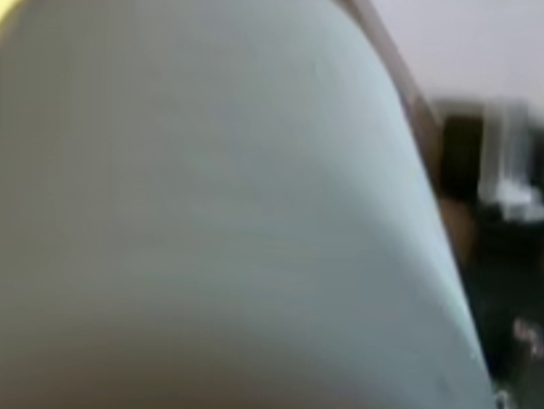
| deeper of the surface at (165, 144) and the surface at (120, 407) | the surface at (165, 144) |
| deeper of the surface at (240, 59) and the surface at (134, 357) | the surface at (240, 59) |
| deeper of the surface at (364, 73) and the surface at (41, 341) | the surface at (364, 73) |
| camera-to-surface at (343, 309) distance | 72 mm |
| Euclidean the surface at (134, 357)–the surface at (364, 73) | 62 mm |
